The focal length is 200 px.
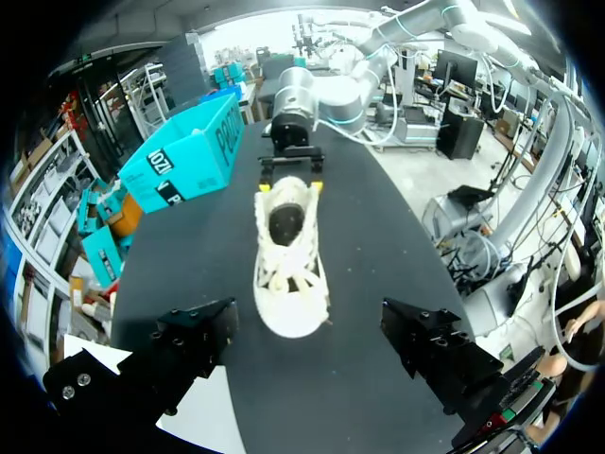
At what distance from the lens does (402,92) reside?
5.188ft

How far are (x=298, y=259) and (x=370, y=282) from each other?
4.87 inches

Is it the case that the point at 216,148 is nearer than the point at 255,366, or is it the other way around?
the point at 255,366

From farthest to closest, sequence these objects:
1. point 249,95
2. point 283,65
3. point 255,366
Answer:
point 283,65, point 249,95, point 255,366

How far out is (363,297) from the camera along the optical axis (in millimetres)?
265

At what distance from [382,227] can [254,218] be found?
0.780 feet

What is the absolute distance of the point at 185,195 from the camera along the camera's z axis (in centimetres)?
42.9

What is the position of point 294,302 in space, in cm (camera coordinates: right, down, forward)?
(-1.5, 7.8, 21.5)

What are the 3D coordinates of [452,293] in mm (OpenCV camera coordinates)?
(226, 96, 244)

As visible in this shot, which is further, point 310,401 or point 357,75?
point 357,75

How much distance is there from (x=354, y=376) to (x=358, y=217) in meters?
0.262

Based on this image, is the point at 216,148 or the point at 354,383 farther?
the point at 216,148

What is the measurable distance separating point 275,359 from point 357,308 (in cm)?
13.2

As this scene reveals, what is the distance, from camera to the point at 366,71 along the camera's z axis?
1.419ft

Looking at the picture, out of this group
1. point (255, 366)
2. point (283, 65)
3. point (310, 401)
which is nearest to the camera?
point (310, 401)

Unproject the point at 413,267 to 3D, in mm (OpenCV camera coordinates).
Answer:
(166, 55, 282)

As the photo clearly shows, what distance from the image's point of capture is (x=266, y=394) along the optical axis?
191mm

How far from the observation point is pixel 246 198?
1.367 feet

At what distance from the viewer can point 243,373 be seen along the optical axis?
0.211m

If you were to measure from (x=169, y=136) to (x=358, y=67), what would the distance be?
0.692m

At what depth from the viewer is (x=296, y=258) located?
0.725ft

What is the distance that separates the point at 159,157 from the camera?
1.082ft

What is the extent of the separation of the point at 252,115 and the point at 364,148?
1.138m
